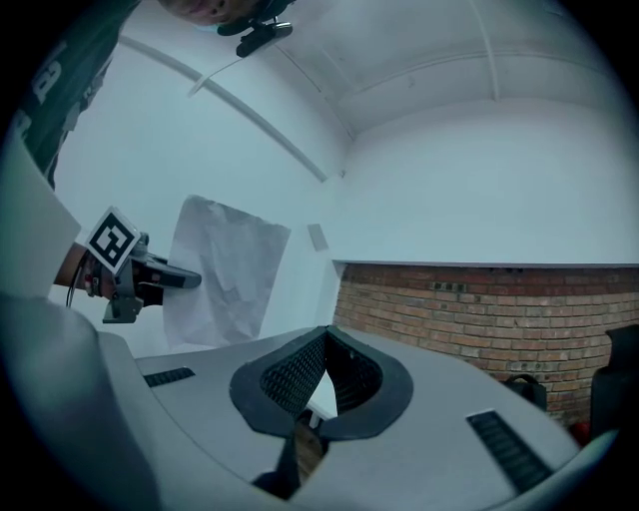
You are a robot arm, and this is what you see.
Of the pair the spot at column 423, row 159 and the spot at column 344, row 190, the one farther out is the spot at column 344, row 190.
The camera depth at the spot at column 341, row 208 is 130 centimeters.
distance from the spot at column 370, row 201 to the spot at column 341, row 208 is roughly 28 centimeters
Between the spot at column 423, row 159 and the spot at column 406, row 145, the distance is 28 centimeters.
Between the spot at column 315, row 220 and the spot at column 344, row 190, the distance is 47 centimeters.
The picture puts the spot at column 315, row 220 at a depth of 116 centimeters.
